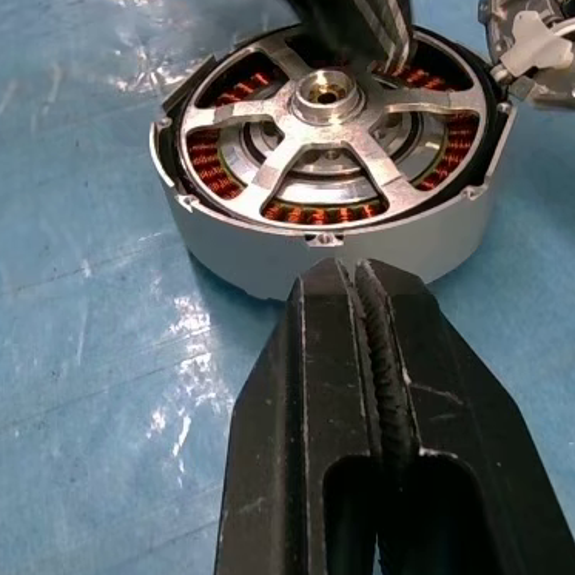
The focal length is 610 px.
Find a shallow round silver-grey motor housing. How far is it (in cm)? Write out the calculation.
Pixel: (296, 159)
Edge pixels: (161, 177), (508, 136)
Apparent span = √((508 − 161)² + (177 − 136)²) = 349 px
Physical span ≈ 8.4 cm
Distance = focal length × physical span ÷ apparent span = 610 × 8.4 ÷ 349 = 14.7 cm
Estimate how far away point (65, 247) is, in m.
0.193
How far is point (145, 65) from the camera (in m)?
0.261
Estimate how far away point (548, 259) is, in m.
0.171
